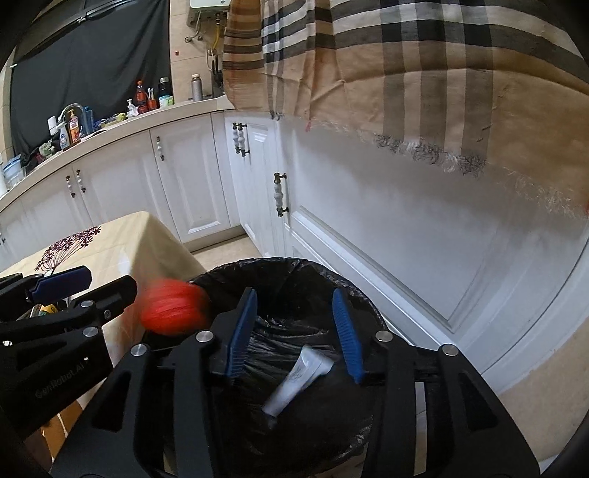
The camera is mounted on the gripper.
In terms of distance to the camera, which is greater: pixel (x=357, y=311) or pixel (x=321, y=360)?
Pixel (x=321, y=360)
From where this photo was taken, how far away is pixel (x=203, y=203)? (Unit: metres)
1.090 m
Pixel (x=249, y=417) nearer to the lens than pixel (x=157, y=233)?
Yep
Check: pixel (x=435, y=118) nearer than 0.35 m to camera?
Yep
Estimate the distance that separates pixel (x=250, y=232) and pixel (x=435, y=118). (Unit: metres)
0.982 m
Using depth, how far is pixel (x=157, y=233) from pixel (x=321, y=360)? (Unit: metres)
0.283 m
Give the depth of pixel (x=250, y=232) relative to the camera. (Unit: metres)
1.063 m
